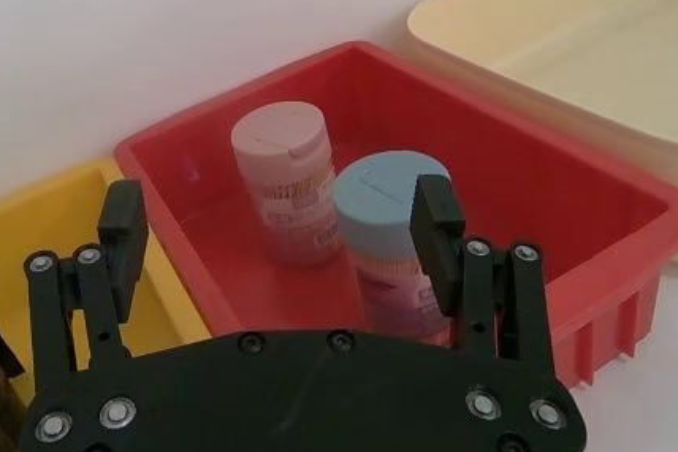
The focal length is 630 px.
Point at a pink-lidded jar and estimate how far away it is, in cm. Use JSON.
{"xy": [279, 141], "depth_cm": 32.1}
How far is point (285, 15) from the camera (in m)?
0.404
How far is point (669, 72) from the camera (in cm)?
46.3
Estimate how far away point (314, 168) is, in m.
0.326
